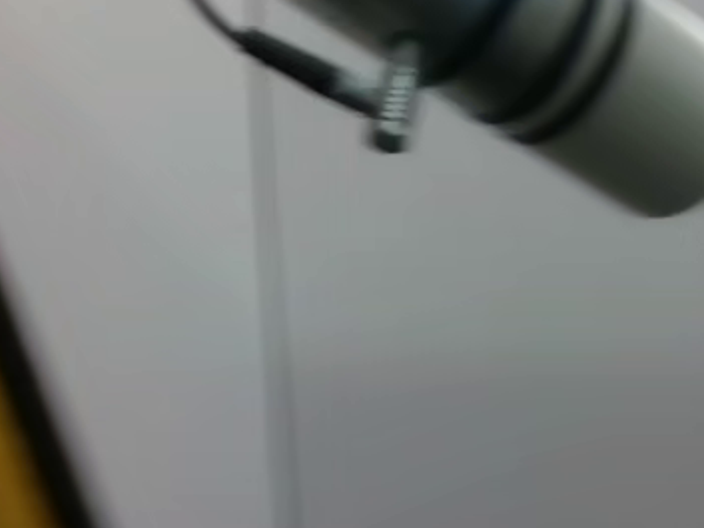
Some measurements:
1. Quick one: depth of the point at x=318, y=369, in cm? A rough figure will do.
about 82 cm
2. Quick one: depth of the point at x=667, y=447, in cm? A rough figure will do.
about 75 cm
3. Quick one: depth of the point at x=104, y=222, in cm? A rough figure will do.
about 65 cm
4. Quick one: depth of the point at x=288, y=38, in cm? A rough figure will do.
about 86 cm
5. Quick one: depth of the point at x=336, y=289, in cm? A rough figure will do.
about 83 cm
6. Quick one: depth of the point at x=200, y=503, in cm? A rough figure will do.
about 69 cm
